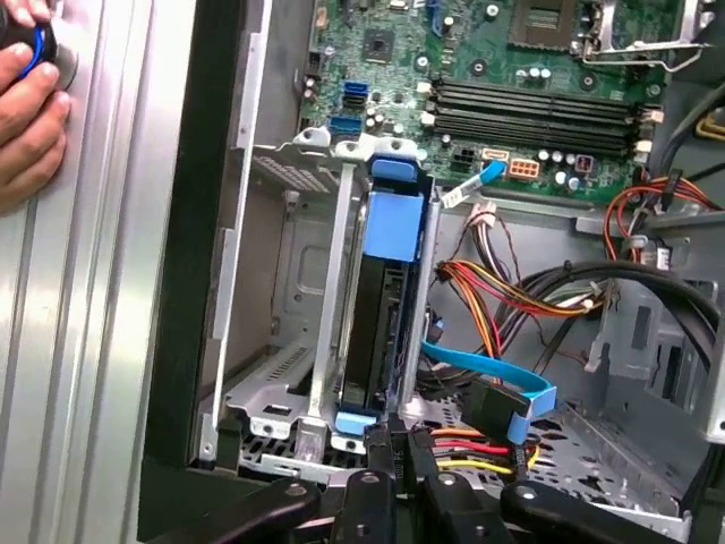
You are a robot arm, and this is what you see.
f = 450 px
camera proximity the disk at column 380, row 329 vs the black connector at column 412, row 456 = The black connector
camera proximity pixel column 382, row 134 vs pixel column 594, row 439 = Pixel column 594, row 439
camera proximity pixel column 223, row 213 vs pixel column 137, row 319 = Pixel column 223, row 213
camera proximity pixel column 259, row 251 vs pixel column 56, row 176 = Pixel column 259, row 251
spatial distance the black connector at column 412, row 456 to the disk at column 380, row 329 = 6.4 cm
